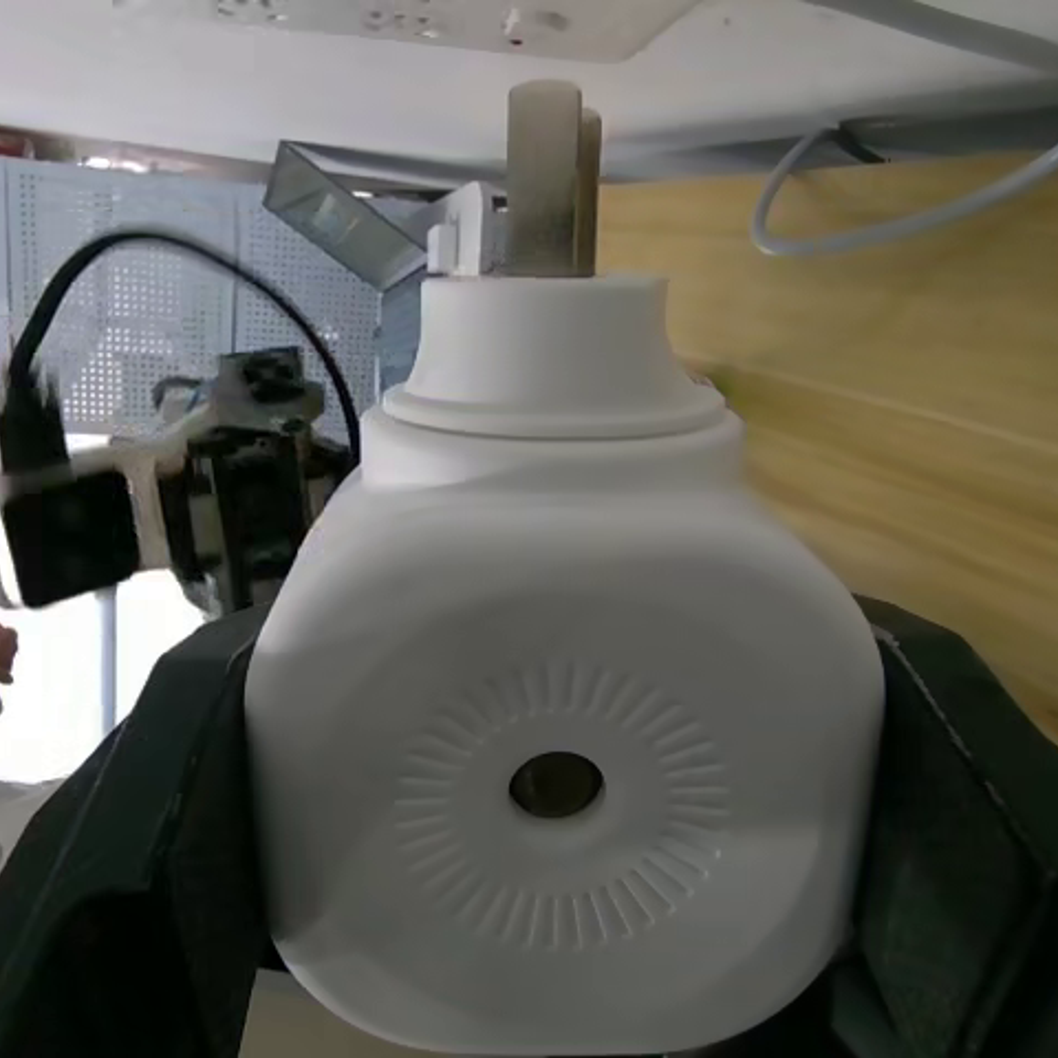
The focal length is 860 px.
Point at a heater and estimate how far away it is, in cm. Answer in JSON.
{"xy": [554, 770], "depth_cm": 7.8}
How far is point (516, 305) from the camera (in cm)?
7.0
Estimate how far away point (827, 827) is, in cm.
7.5
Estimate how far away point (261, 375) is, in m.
0.277
